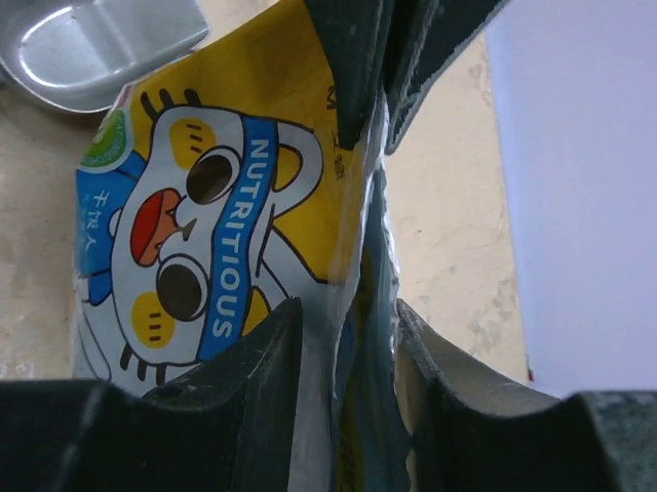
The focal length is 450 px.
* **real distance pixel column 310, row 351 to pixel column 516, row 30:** 0.671 m.
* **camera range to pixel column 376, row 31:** 0.085 m.
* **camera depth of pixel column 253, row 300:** 0.159 m.
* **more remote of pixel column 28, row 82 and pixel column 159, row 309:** Pixel column 28, row 82.
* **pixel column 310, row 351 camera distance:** 0.141 m.
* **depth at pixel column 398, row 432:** 0.116 m.
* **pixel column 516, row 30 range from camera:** 0.639 m.
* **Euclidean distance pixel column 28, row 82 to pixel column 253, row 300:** 0.243 m.
